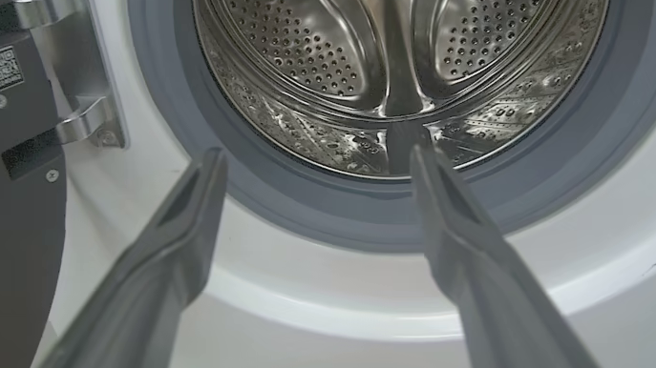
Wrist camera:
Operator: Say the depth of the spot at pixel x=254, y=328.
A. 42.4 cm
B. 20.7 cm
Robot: A
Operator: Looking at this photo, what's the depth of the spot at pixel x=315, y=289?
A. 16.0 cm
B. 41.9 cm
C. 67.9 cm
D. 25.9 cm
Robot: B
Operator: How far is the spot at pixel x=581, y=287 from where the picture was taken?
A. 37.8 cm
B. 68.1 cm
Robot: A
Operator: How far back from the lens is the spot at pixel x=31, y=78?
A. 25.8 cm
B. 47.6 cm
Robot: A
